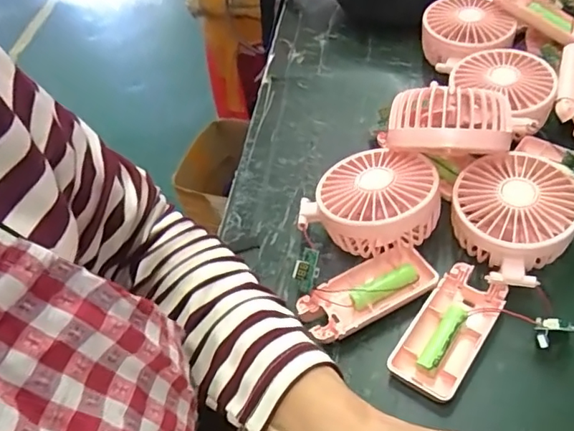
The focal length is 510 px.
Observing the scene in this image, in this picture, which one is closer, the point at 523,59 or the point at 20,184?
the point at 20,184

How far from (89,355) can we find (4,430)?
3.6 centimetres

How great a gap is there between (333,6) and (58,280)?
0.484 m

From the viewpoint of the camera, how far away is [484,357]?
30.9 cm

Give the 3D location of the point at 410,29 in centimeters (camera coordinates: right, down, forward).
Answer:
(14.0, -20.4, 56.3)

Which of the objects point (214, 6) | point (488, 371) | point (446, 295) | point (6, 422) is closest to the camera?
point (6, 422)

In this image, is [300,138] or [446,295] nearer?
[446,295]

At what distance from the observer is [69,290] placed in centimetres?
19.1

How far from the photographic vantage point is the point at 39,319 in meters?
0.182

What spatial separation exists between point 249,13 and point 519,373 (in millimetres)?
913

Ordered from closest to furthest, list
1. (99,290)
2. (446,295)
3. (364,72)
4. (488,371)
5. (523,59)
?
(99,290), (488,371), (446,295), (523,59), (364,72)

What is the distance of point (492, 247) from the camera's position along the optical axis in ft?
1.063

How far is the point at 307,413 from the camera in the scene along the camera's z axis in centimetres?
23.4

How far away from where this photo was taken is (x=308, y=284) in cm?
35.8

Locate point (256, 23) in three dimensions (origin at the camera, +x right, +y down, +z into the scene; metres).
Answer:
(-0.049, -0.374, 1.050)

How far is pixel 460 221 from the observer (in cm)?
33.9

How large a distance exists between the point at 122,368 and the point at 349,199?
0.202 meters

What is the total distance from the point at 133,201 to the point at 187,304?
0.211ft

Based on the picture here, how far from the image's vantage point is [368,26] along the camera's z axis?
1.869 feet

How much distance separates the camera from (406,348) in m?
0.316

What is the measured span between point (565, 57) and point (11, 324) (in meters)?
0.450

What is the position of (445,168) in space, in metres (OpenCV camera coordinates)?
(0.130, -0.038, 0.400)

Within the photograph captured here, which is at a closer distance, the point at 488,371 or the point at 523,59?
the point at 488,371
